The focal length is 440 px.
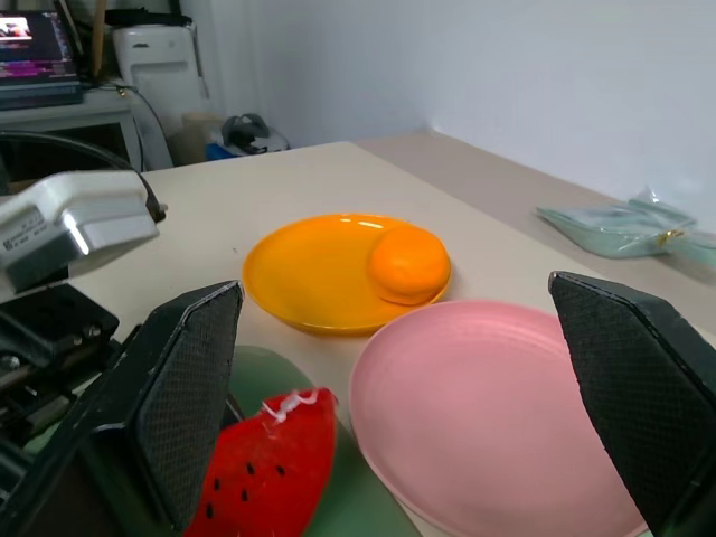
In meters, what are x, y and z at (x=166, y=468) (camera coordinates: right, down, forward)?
(-0.027, 0.028, 0.062)

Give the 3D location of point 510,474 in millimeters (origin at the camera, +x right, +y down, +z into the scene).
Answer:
(89, 118, 250)

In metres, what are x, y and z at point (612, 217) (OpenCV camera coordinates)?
(0.310, -0.060, 0.530)

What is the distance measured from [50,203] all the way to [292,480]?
0.487 feet

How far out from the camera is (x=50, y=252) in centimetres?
14.2

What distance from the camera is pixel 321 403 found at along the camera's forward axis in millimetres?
223

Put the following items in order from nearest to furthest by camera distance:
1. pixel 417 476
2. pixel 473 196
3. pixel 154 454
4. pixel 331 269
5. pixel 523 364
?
pixel 154 454 < pixel 417 476 < pixel 523 364 < pixel 331 269 < pixel 473 196

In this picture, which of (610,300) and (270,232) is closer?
(610,300)

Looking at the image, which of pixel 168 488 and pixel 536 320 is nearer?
pixel 168 488

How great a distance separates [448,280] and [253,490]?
0.260m

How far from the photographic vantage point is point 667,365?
0.211 feet

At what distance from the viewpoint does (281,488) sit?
0.640 ft

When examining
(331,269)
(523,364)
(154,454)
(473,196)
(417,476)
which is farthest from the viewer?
(473,196)

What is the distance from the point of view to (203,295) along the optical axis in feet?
0.272

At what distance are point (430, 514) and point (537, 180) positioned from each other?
0.558m

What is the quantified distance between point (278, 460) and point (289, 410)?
0.074 feet

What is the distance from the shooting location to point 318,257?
46.5 centimetres

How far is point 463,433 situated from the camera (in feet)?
0.903

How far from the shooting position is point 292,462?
7.99 inches

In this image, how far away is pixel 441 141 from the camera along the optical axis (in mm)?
828

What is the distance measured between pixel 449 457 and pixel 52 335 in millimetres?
213

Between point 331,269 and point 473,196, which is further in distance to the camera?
point 473,196
